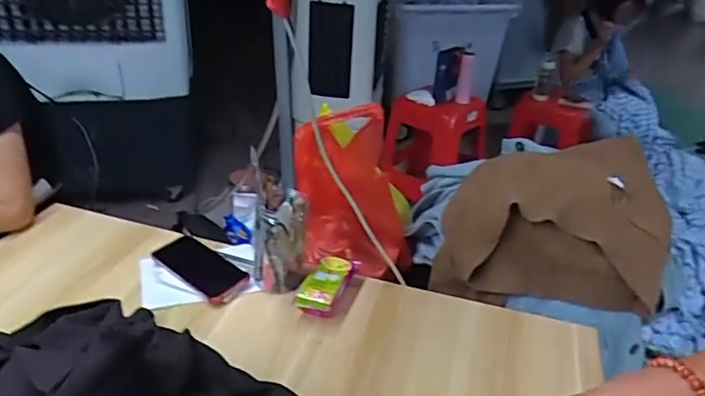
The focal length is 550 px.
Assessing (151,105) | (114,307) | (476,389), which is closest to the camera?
(114,307)

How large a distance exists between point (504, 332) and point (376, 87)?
66.27 inches

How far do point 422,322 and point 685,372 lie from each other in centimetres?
51.3

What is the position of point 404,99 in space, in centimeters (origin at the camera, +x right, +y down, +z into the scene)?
(20.1, -37.8, 213.2)

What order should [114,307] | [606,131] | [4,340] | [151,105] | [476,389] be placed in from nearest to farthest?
[4,340] < [114,307] < [476,389] < [151,105] < [606,131]

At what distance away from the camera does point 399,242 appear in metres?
1.095

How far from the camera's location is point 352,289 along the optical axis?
2.884ft

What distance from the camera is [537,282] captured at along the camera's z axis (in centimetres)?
93.8

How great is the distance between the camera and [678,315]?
1846 millimetres

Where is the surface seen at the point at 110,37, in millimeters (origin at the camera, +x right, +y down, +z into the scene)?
(-818, -543, 1875)

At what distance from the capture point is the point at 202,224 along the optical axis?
113.6cm

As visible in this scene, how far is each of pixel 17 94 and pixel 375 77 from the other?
5.056ft

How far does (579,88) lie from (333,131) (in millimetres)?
2000

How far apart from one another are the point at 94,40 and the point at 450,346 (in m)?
1.646

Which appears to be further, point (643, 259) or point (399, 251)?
point (399, 251)

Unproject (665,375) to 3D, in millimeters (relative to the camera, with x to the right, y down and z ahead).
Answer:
(209, 119, 370)

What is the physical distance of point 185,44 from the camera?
1.962m

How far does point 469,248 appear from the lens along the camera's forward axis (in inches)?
36.86

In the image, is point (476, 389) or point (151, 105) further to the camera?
point (151, 105)

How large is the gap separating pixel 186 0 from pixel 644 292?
160.7cm

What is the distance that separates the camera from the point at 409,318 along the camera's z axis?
2.827ft

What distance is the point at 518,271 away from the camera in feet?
3.064

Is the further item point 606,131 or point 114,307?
point 606,131
